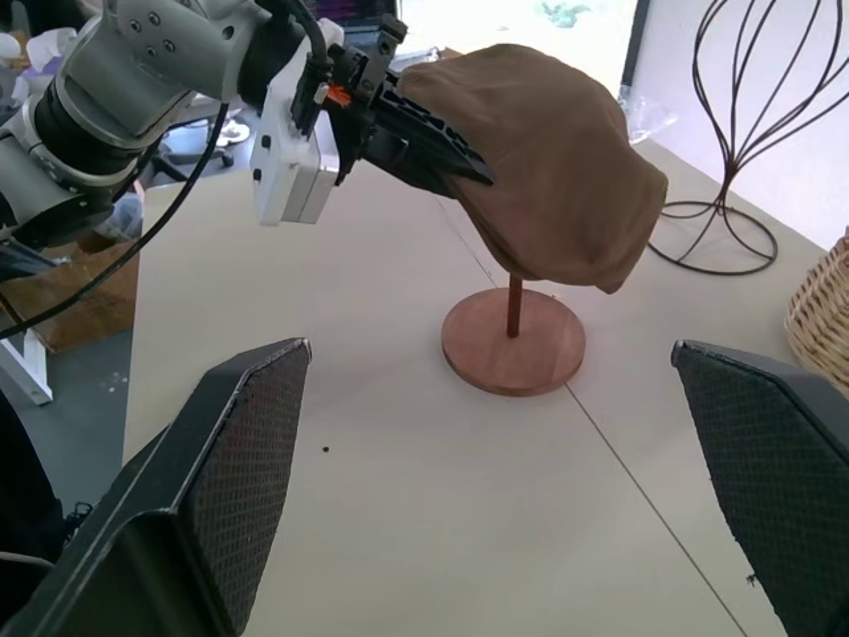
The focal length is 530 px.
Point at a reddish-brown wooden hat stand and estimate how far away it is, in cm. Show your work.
Pixel: (514, 341)
Edge pixels: (455, 308), (572, 375)
Apparent span = √((572 − 455)² + (375 − 308)²) = 135 px
Real span ≈ 13.8 cm
Distance from the camera = focal length × real span ÷ apparent span = 530 × 13.8 ÷ 135 = 54.2 cm
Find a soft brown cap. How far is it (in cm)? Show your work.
Pixel: (567, 215)
Edge pixels: (473, 53), (623, 283)
Apparent span = √((623 − 473)² + (283 − 53)²) = 275 px
Real span ≈ 19.5 cm
Distance from the camera = focal length × real span ÷ apparent span = 530 × 19.5 ÷ 275 = 37.6 cm
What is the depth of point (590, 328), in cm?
54.3
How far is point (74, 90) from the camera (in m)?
0.283
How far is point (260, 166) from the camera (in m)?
0.256
